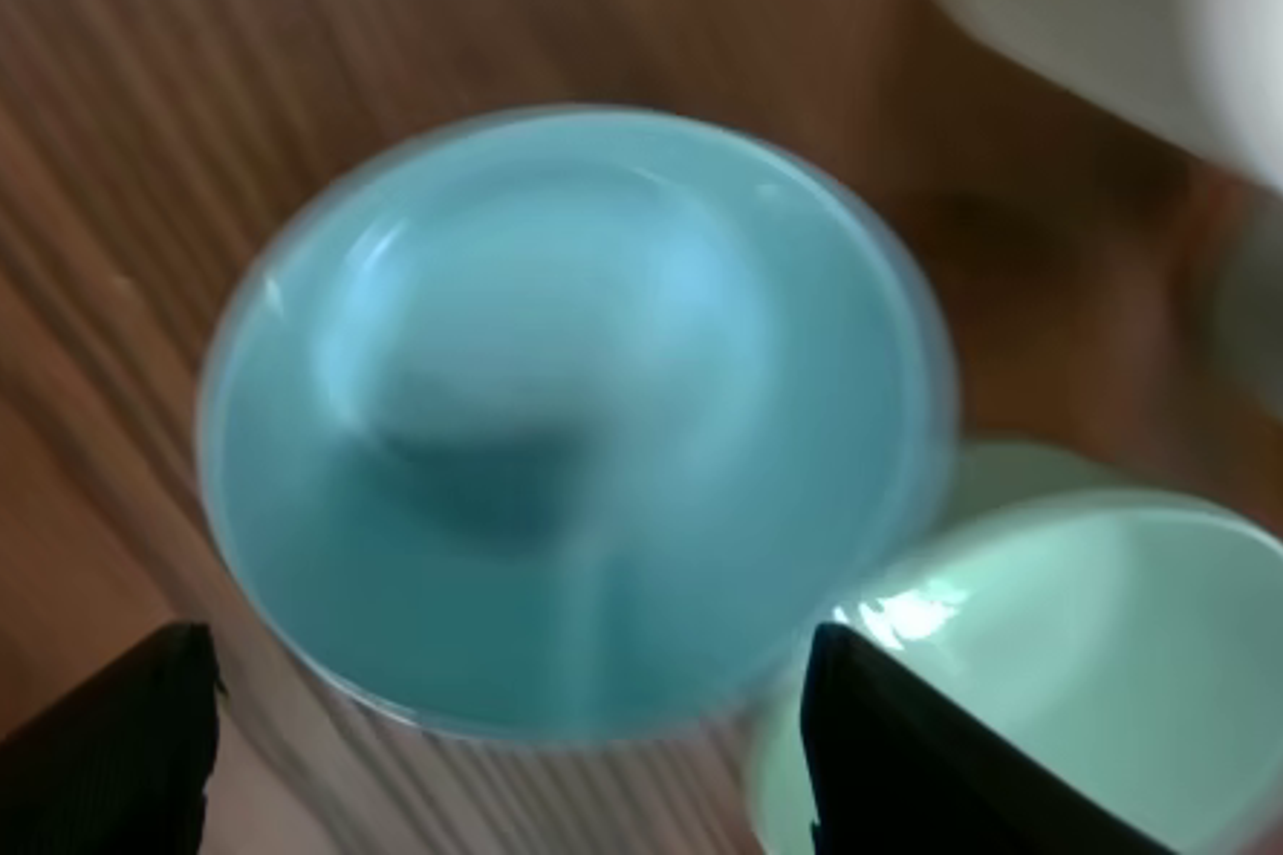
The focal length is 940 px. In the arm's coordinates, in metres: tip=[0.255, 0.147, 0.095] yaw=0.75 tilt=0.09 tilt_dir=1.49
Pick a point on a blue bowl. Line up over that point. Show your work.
Blue bowl: pixel (573, 420)
Spot straight below the gripper: (480, 306)
Offset right in the picture ≈ 0.021 m
Offset up in the picture ≈ -0.026 m
Picture right, in the arm's axes = (cos(yaw), sin(yaw)) = (cos(0.75), sin(0.75)) = (0.732, 0.682)
Picture up, in the arm's axes = (-sin(yaw), cos(yaw)) = (-0.682, 0.732)
Move = offset right * picture right + offset up * picture up = 0.021 * (0.732, 0.682) + (-0.026) * (-0.682, 0.732) = (0.033, -0.005) m
Target = tip + move = (0.255, 0.147) + (0.033, -0.005) = (0.288, 0.142) m
Distance to move = sqrt(0.033^2 + (-0.005)^2) = 0.033 m
Lined up before moving (within 0.02 m)? 0.033 >= 0.02, so no
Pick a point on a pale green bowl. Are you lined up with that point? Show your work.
Pale green bowl: pixel (1093, 654)
Spot straight below the gripper: (480, 306)
Offset right in the picture ≈ 0.155 m
Offset up in the picture ≈ -0.095 m
Picture right, in the arm's axes = (cos(yaw), sin(yaw)) = (cos(0.75), sin(0.75)) = (0.732, 0.682)
Picture up, in the arm's axes = (-sin(yaw), cos(yaw)) = (-0.682, 0.732)
Move = offset right * picture right + offset up * picture up = 0.155 * (0.732, 0.682) + (-0.095) * (-0.682, 0.732) = (0.178, 0.036) m
Target = tip + move = (0.255, 0.147) + (0.178, 0.036) = (0.433, 0.183) m
Distance to move = sqrt(0.178^2 + 0.036^2) = 0.182 m
Lined up (within 0.02 m)? 0.182 >= 0.02, so no
